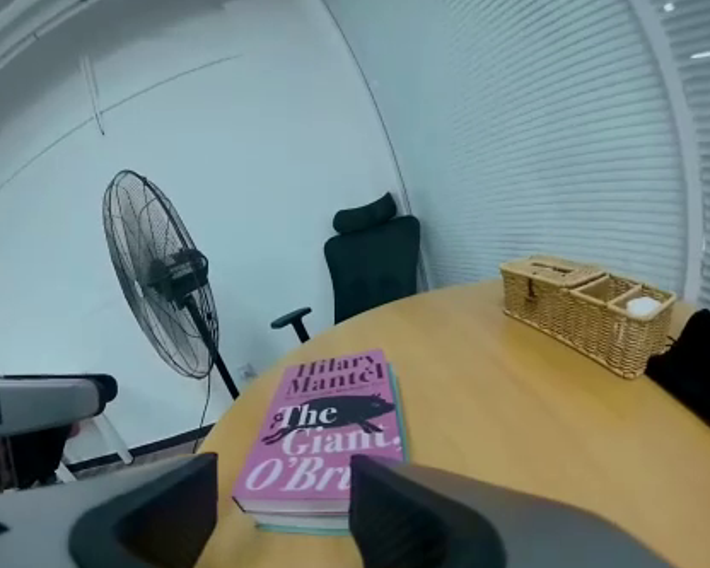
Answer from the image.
From the camera's viewpoint, the farther of the surface at [113, 127] and the surface at [309, 551] is the surface at [113, 127].
Measured from the camera, the surface at [156, 161] is 40.7 inches away.
In the depth comparison of the surface at [449, 353] and the surface at [111, 403], the closer one is the surface at [449, 353].
The depth of the surface at [475, 333] is 19.2 inches.
Taking depth into account, the surface at [475, 333] and the surface at [113, 127] are 71.0 inches apart.
The depth of the surface at [492, 401] is 12.3 inches.
The surface at [156, 161] lies at a distance from the surface at [492, 401] of about 62.7 inches.
